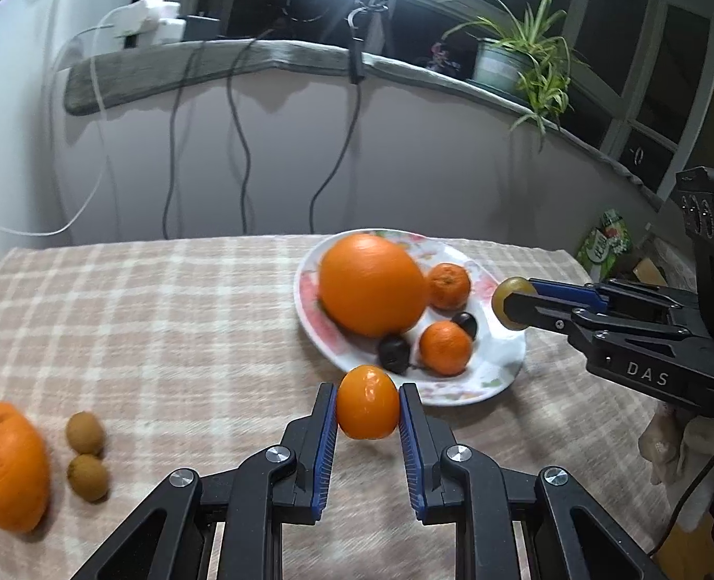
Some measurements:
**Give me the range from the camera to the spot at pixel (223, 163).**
about 0.409 m

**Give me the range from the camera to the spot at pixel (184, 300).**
about 0.222 m

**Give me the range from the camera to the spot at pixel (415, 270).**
about 0.204 m

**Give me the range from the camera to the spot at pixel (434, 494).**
about 0.064 m

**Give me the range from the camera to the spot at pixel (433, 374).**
about 0.208 m

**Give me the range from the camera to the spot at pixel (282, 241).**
about 0.306 m

